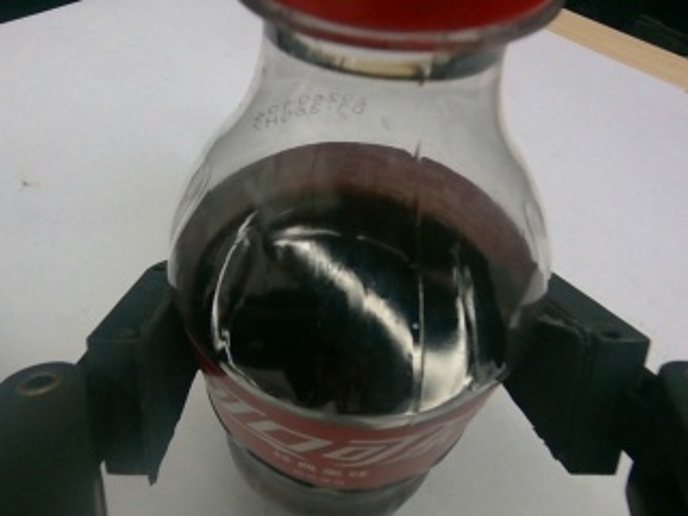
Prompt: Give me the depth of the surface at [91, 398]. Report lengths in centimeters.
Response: around 7.0 cm

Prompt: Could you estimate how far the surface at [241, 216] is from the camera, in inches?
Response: around 3.0 in

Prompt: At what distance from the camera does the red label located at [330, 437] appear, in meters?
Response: around 0.075 m

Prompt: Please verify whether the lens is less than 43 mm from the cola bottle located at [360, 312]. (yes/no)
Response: no

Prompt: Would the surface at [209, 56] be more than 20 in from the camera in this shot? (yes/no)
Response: no

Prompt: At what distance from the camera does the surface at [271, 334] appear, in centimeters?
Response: around 7.2 cm

